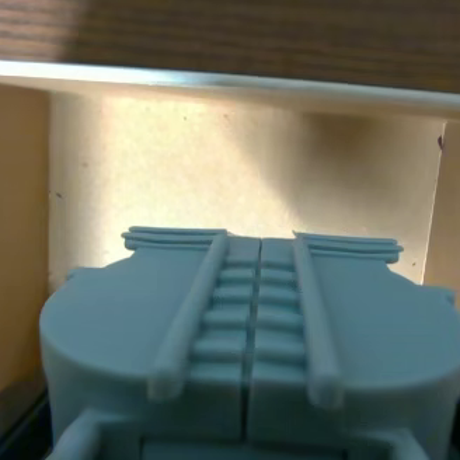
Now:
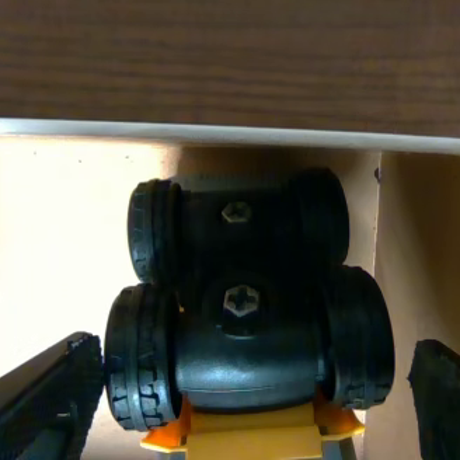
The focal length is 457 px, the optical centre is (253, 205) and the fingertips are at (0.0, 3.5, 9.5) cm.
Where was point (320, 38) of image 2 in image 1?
[399, 19]
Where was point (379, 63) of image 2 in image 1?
[450, 44]
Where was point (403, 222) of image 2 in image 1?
out of view
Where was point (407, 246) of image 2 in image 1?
out of view
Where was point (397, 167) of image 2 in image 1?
out of view
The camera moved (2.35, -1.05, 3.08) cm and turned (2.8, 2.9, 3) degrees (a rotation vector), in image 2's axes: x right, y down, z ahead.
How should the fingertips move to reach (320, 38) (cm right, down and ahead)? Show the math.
Match in image 1: (399, 19)
Lens distortion: small
Without the rotation = (399, 19) rotated by (-2.8, -2.9, -3) degrees = (362, 40)
Shift in x = 362 - 320 = 42 px
Pixels from centre = 362 - 253 = 109 px
Depth = (focal length * move right - pixels from centre * move ahead) / shift = (457 * 2.35 - 109 * 3.08) / 42 = (1073.95 - 335.72) / 42 = 738.23 / 42 = 17.6 cm
Right of the camera = (x - centre x) * depth / focal length = (320 - 253) * 17.6 / 457 = 2.6 cm
Down from the camera = (y - centre y) * depth / focal length = (38 - 205) * 17.6 / 457 = -6.4 cm
Offset = (right, down, depth) - fingertips = (2.6, -6.4, 17.6) - (0.0, 3.5, 9.5) = (2.6, -9.9, 8.1) cm
Would closing now pinch that exact spot? no
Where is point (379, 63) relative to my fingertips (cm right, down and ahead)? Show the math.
Match in image 1: (450, 44)
Lens distortion: small
Without the rotation = (450, 44) rotated by (-2.8, -2.9, -3) degrees = (413, 62)
Shift in x = 413 - 379 = 34 px
Pixels from centre = 413 - 253 = 160 px
Depth = (focal length * move right - pixels from centre * move ahead) / shift = (457 * 2.35 - 160 * 3.08) / 34 = (1073.95 - 492.8) / 34 = 581.15 / 34 = 17.1 cm
Right of the camera = (x - centre x) * depth / focal length = (379 - 253) * 17.1 / 457 = 4.7 cm
Down from the camera = (y - centre y) * depth / focal length = (63 - 205) * 17.1 / 457 = -5.3 cm
Offset = (right, down, depth) - fingertips = (4.7, -5.3, 17.1) - (0.0, 3.5, 9.5) = (4.7, -8.8, 7.6) cm
Would closing now pinch that exact spot? no
